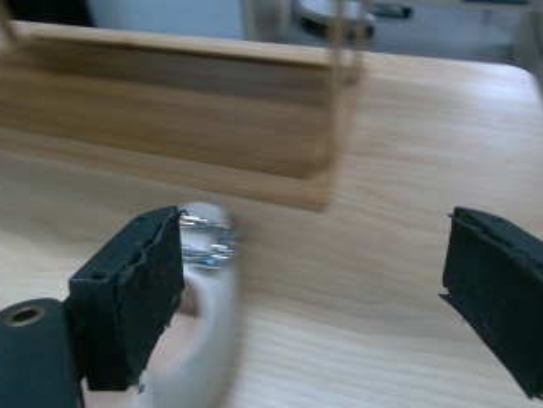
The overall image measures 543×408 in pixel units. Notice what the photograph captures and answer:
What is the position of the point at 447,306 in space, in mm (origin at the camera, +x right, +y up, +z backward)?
(103, -60, -212)

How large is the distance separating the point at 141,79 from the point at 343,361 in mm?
359

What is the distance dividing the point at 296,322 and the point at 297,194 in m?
0.098

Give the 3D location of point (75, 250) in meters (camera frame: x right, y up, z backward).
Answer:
(-0.135, -0.032, -0.257)

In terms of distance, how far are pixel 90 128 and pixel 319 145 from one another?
21.6 centimetres

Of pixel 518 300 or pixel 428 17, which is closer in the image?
pixel 518 300

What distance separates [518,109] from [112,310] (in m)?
0.401

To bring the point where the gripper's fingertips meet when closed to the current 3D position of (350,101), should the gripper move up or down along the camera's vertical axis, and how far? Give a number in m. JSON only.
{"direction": "up", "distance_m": 0.108}

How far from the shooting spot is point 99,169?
316 mm

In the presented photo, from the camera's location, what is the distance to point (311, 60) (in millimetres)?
418

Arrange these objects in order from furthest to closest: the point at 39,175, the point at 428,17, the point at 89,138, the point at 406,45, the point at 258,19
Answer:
the point at 428,17 → the point at 406,45 → the point at 258,19 → the point at 89,138 → the point at 39,175

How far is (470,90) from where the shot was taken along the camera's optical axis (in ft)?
1.220

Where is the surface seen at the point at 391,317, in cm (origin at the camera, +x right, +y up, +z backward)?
(6.9, -6.5, -21.1)

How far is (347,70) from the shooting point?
40.2 centimetres

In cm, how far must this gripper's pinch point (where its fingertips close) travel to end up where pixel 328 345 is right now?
11.6

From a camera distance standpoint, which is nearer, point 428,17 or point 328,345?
point 328,345

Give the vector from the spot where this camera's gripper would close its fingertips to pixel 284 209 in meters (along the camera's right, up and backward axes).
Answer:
(-0.002, 0.002, -0.161)

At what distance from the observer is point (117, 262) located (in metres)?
0.069

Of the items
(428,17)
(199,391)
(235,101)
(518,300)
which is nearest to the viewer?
(518,300)

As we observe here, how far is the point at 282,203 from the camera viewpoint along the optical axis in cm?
27.7

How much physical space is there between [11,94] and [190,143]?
23.2cm

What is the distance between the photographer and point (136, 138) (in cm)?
33.7

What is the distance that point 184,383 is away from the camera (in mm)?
179

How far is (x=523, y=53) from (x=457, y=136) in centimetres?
165.9

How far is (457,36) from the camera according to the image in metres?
1.733

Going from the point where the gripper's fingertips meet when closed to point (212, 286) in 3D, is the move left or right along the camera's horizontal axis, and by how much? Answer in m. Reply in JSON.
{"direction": "left", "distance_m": 0.046}

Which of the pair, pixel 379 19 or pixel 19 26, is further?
pixel 379 19
